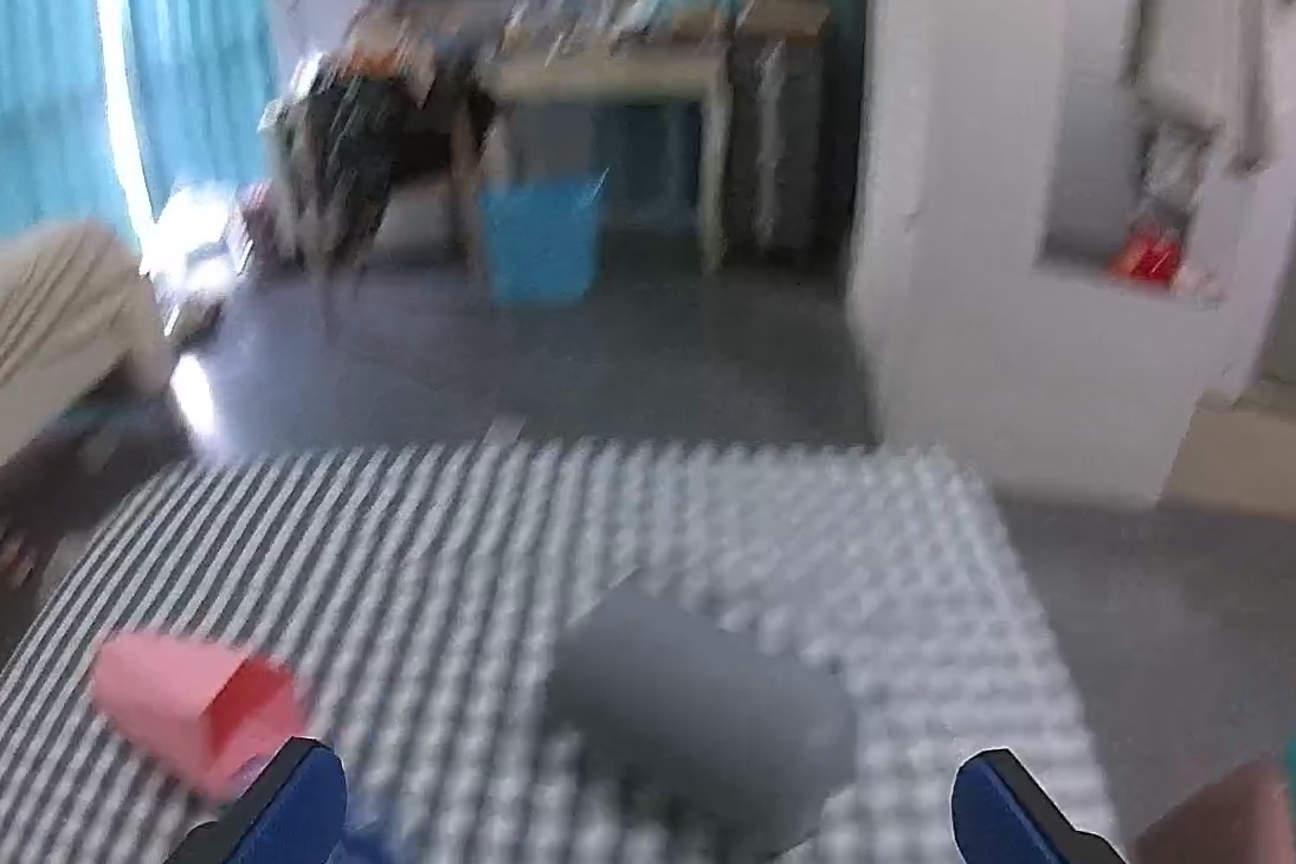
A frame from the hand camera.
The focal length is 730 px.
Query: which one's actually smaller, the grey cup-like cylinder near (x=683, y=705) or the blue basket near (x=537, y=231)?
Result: the grey cup-like cylinder
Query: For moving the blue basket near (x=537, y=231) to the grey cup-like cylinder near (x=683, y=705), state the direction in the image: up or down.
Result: down
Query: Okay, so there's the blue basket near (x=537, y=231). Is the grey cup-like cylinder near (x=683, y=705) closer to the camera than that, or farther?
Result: closer
